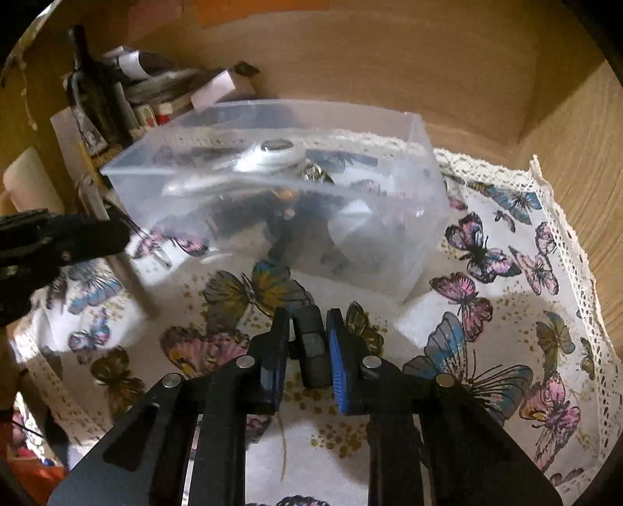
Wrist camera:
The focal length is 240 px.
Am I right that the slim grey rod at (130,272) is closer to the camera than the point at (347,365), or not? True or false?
False
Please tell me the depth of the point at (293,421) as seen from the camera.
10.3 centimeters
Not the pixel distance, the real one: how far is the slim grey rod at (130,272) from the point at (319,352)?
11.6 centimeters
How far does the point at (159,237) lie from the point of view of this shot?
18.8 centimeters
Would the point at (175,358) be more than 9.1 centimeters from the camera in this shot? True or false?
True
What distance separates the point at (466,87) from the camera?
21.9 centimeters
